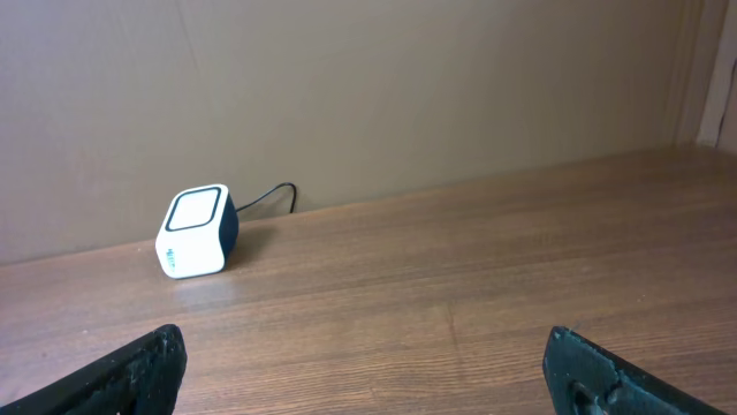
Range to the spot at pixel (x=357, y=70) (cm)? Digits only. 55.5
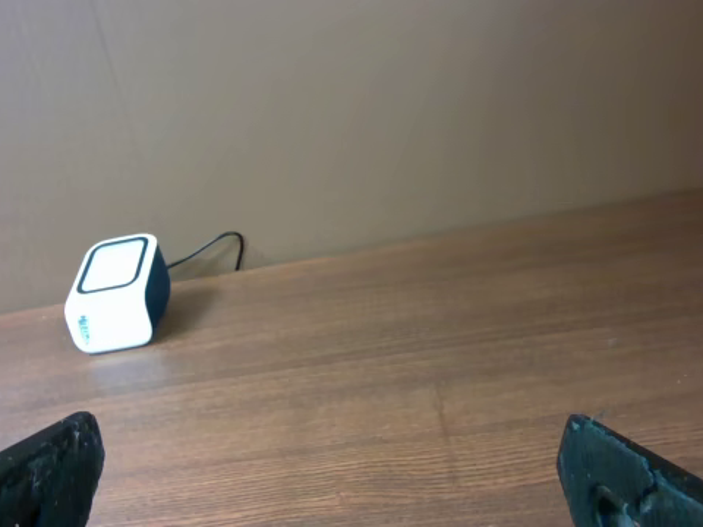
Range to the spot at pixel (x=166, y=398) (cm)? Digits only. 41.6
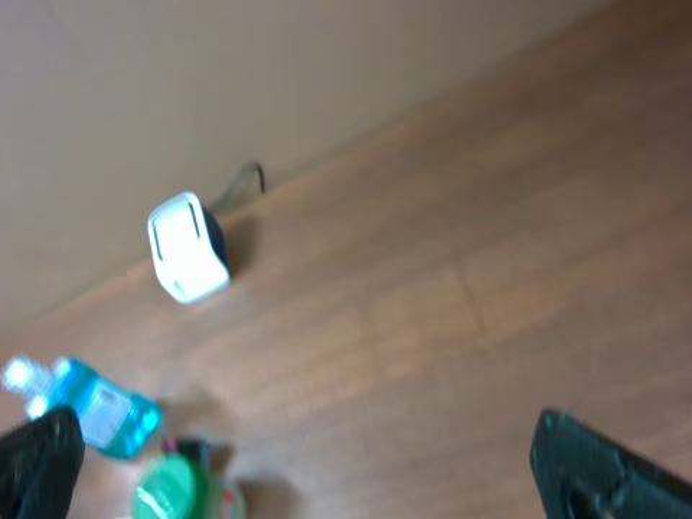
Range to the spot at pixel (x=326, y=402) (cm)? Digits only. 47.3
